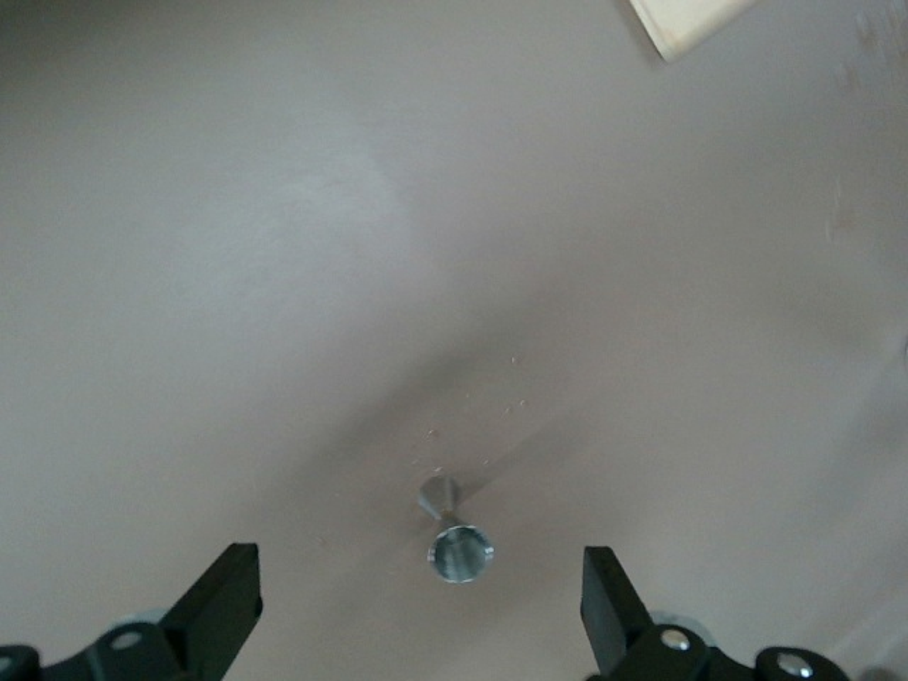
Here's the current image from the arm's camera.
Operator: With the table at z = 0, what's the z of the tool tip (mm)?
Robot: 351
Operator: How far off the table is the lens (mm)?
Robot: 504
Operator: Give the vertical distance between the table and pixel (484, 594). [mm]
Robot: 0
